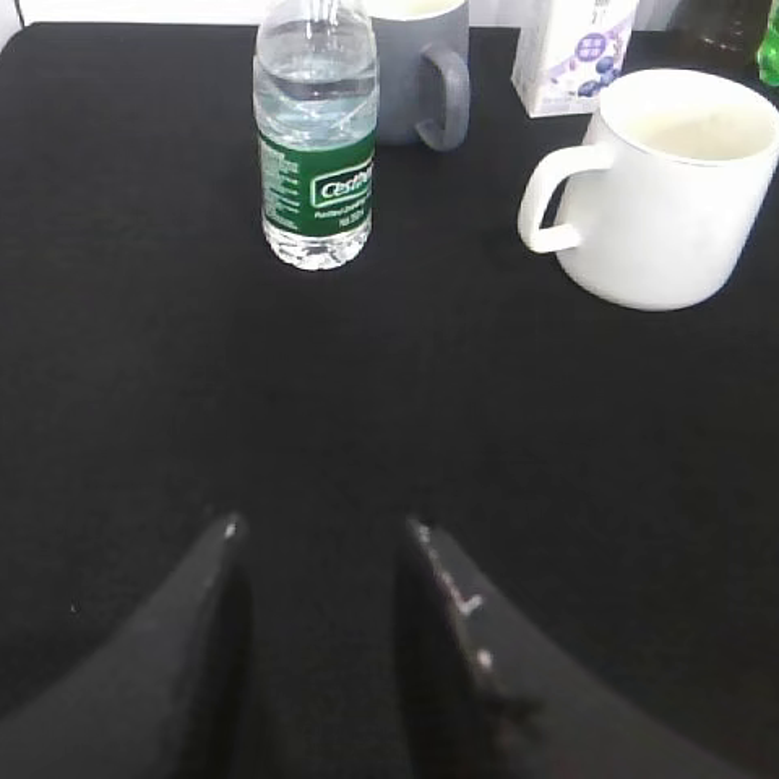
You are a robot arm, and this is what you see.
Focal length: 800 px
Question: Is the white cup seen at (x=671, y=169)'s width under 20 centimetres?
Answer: yep

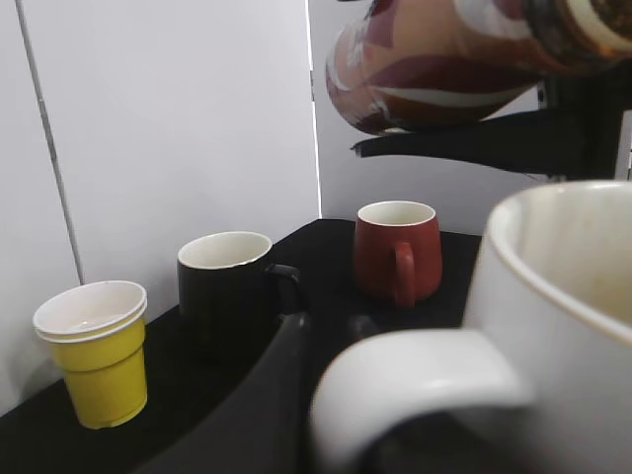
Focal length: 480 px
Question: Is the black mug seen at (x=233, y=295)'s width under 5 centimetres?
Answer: nope

